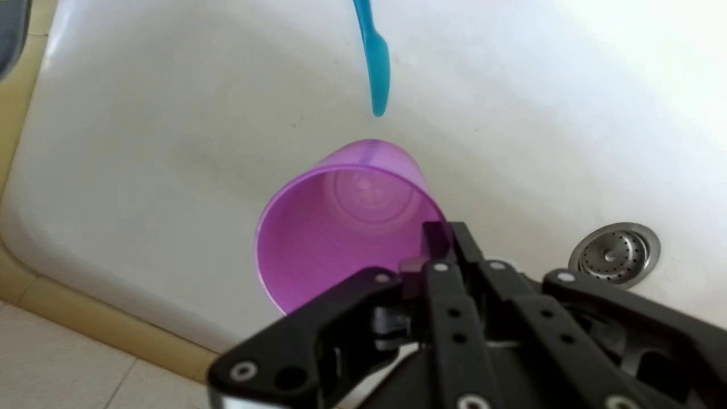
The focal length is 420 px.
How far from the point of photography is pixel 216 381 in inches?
3.19

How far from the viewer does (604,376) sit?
7.5 centimetres

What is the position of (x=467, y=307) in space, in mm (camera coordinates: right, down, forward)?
(24, 24, 100)

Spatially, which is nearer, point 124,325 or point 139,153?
point 124,325

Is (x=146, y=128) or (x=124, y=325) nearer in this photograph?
(x=124, y=325)

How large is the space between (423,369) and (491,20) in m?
0.382

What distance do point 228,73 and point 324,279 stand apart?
30.0 cm

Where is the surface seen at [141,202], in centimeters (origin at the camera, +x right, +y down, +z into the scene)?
(-22.5, -0.4, 41.6)

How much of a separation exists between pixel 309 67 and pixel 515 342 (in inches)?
14.47

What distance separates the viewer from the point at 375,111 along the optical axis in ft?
1.412

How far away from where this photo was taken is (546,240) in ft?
1.668

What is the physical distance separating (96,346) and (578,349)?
388 mm

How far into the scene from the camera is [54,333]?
0.337m

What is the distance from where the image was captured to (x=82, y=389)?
1.046 feet

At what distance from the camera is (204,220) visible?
457 millimetres

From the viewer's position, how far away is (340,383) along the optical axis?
0.106 metres

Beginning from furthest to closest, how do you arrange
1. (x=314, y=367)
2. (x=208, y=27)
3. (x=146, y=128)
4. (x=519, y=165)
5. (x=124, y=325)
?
(x=519, y=165)
(x=146, y=128)
(x=208, y=27)
(x=124, y=325)
(x=314, y=367)

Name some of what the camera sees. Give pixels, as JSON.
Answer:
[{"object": "purple cup", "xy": [335, 241]}]
